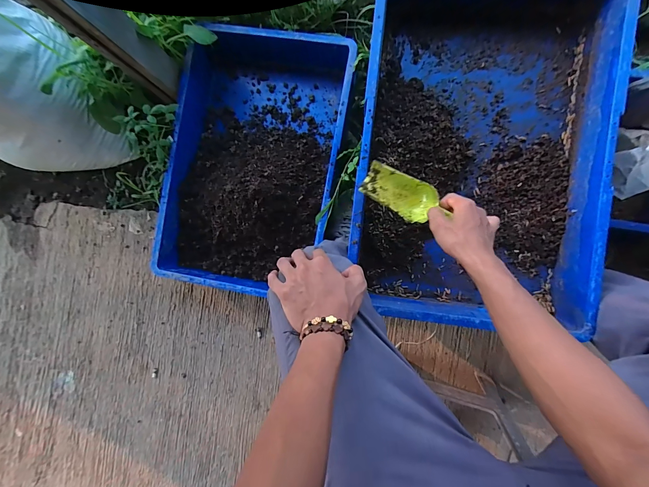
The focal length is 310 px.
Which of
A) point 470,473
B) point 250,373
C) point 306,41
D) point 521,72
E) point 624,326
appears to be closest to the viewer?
point 470,473

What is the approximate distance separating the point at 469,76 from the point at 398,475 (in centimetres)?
75.4

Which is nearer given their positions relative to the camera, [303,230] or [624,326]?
[624,326]

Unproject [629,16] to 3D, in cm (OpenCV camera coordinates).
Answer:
(53.6, -39.9, 53.7)

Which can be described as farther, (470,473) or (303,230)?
(303,230)

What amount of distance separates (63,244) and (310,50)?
102.6 centimetres

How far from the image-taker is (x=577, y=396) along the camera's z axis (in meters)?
0.304

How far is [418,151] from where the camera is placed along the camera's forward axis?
2.113 ft

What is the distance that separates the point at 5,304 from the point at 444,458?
1.445 metres

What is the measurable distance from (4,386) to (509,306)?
1.571 metres

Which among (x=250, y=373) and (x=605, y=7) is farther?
(x=250, y=373)

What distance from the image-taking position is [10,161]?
0.951m

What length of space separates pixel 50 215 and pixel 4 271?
0.867 ft

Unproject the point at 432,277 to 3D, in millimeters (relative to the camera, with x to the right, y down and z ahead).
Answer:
(245, 76, 694)

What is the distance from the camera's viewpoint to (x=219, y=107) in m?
0.948

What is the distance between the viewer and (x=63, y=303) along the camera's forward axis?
1.017m

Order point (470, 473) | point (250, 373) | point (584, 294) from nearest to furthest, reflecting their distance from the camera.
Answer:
point (470, 473), point (584, 294), point (250, 373)

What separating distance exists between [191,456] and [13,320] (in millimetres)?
781

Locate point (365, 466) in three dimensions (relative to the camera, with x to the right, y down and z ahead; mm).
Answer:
(46, 251, 343)

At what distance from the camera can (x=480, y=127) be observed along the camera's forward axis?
0.679 m

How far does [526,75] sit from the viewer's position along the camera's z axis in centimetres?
66.3

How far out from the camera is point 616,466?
267 mm

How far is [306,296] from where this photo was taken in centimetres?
38.2
